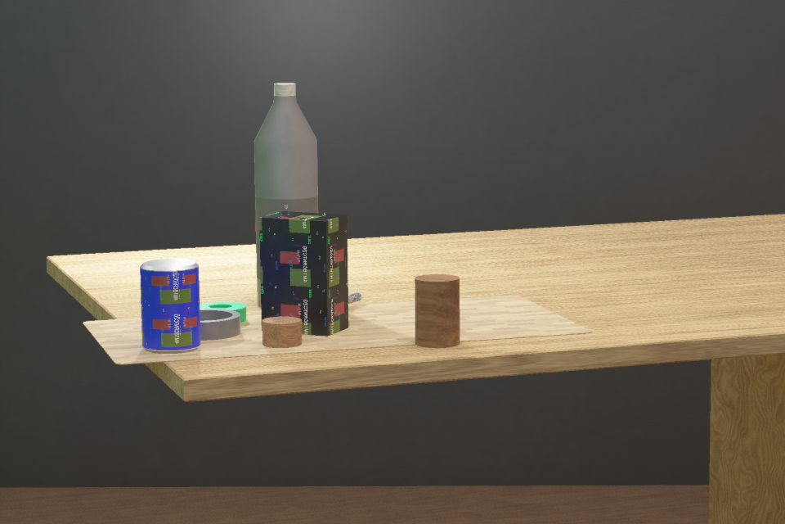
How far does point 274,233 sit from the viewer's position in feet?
8.948

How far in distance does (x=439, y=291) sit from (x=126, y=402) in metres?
2.651

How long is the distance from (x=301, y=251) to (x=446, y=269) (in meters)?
0.568

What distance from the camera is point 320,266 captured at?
270.6 centimetres

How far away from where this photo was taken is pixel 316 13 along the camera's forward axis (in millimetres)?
4999

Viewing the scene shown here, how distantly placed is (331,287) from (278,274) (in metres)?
0.074

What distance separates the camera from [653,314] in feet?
9.370

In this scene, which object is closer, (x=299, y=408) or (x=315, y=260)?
(x=315, y=260)

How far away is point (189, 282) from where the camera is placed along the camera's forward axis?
2609 millimetres

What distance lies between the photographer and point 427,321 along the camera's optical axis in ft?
8.645

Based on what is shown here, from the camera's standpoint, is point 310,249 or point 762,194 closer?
point 310,249

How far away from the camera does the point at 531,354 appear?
2.615 meters

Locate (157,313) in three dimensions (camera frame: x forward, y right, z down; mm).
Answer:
(2605, -293, 64)

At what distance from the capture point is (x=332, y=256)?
271.6cm

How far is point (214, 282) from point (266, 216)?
0.435 metres

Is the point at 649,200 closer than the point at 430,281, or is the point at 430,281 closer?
the point at 430,281

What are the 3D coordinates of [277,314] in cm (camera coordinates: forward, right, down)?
(274.3, -15.1, 6.9)

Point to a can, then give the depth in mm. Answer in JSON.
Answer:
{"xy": [170, 305], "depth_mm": 2602}
